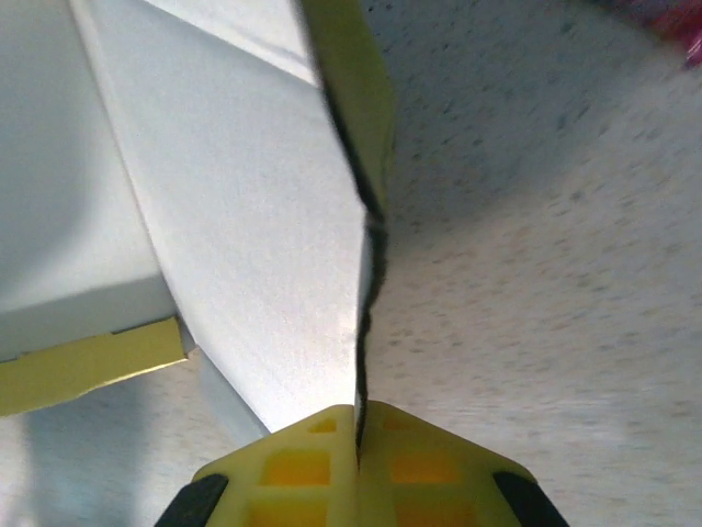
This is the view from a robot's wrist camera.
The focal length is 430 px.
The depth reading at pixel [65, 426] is 13.5 in.
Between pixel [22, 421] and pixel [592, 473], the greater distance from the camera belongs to pixel [22, 421].
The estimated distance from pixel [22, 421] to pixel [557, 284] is 16.9 in.
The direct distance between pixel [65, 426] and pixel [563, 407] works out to 14.4 in.
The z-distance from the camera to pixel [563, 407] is 7.9 in.
